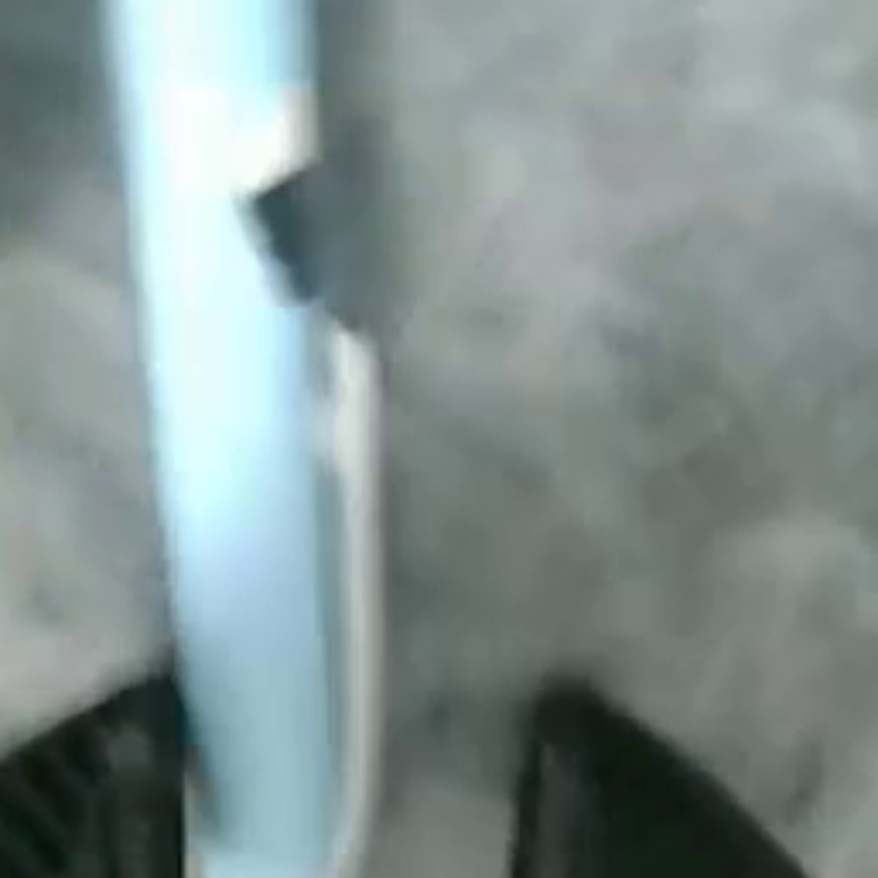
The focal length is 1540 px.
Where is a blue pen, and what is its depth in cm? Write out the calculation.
Location: (210, 165)
Opposite edges: (141, 349), (348, 326)
Span in the image = sqrt((348 - 141)^2 + (349 - 326)^2) = 208 px
Physical span ≈ 1.4 cm
Distance from the camera = focal length * physical span / span in the image = 1540 * 1.4 / 208 = 10.4 cm
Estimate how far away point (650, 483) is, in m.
0.110
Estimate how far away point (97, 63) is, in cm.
9.9
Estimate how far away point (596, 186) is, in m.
0.101
